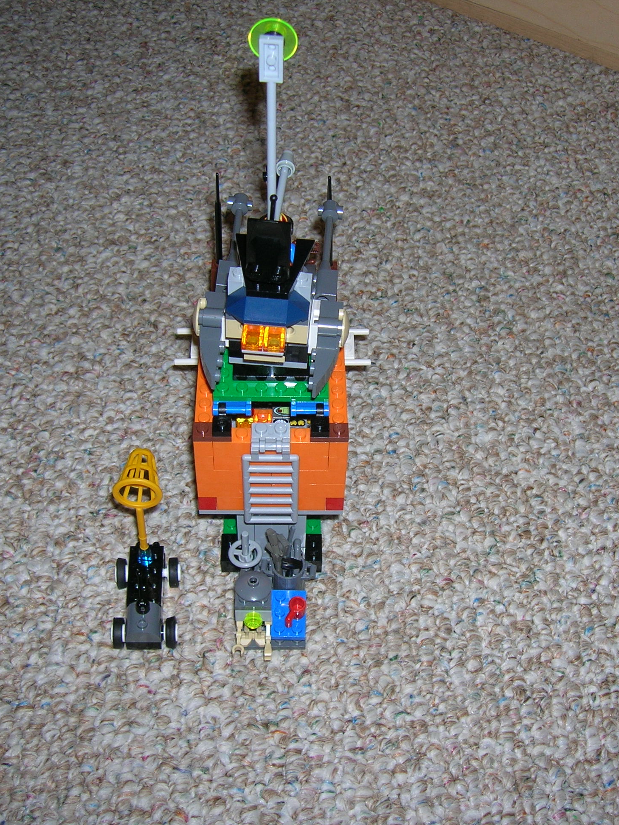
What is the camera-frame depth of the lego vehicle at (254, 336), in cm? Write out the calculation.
Edges: (275, 16), (254, 649)
Physical size parallel to the image plane ≈ 27.1 cm
Apparent size = sqrt((275 - 254)^2 + (649 - 16)^2) = 633 px
Focal length ≈ 1080 px
Depth = focal length * physical size / apparent size = 1080 * 27.1 / 633 = 46.2 cm
